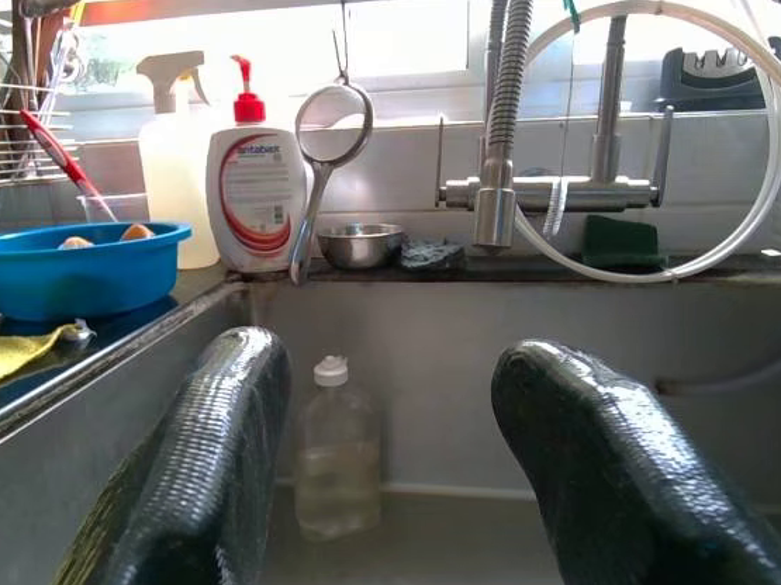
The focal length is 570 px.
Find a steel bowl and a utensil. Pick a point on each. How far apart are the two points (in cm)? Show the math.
Steel bowl: at (353, 245), depth ≈ 53.5 cm
Utensil: at (325, 148), depth ≈ 55.4 cm
Offset in the image plane ≈ 10.1 cm
Depth offset = 55.4 - 53.5 = 1.9 cm
Distance = √(offset in the image plane² + depth offset²) = √(10.1² + 1.9²) = 10.3 cm
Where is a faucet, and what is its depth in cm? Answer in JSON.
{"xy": [491, 196], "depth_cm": 32.1}
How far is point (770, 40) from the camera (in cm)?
50.9
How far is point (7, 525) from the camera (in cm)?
26.0
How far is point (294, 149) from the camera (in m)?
0.537
